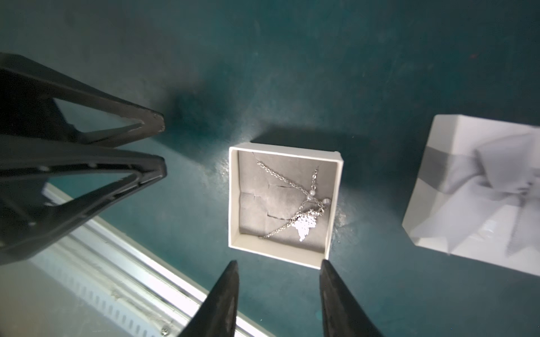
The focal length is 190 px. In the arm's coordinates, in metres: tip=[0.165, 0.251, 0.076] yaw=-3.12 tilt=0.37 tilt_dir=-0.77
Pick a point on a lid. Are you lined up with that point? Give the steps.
Lid: at (467, 204)
Going straight down, the gripper lands at: (295, 217)
Offset right in the picture ≈ 0.096 m
Offset up in the picture ≈ 0.029 m
Picture right, in the arm's axes = (cos(yaw), sin(yaw)) = (cos(-3.12), sin(-3.12)) = (-1.000, -0.022)
Picture up, in the arm's axes = (-sin(yaw), cos(yaw)) = (0.022, -1.000)
Move = offset right * picture right + offset up * picture up = 0.096 * (-1.000, -0.022) + 0.029 * (0.022, -1.000) = (-0.095, -0.031) m
Goal = tip + move = (0.165, 0.251) + (-0.095, -0.031) = (0.070, 0.220) m
Length of the move = sqrt((-0.095)^2 + (-0.031)^2) = 0.100 m
Lined up (within 0.02 m)? 0.100 >= 0.02, so no
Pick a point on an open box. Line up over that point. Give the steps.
Open box: at (280, 253)
Going straight down, the gripper lands at: (295, 217)
Offset right in the picture ≈ -0.011 m
Offset up in the picture ≈ -0.027 m
Picture right, in the arm's axes = (cos(yaw), sin(yaw)) = (cos(-3.12), sin(-3.12)) = (-1.000, -0.022)
Picture up, in the arm's axes = (-sin(yaw), cos(yaw)) = (0.022, -1.000)
Move = offset right * picture right + offset up * picture up = -0.011 * (-1.000, -0.022) + (-0.027) * (0.022, -1.000) = (0.010, 0.027) m
Goal = tip + move = (0.165, 0.251) + (0.010, 0.027) = (0.175, 0.278) m
Length of the move = sqrt(0.010^2 + 0.027^2) = 0.029 m
Lined up to begin with (within 0.02 m)? 0.029 >= 0.02, so no
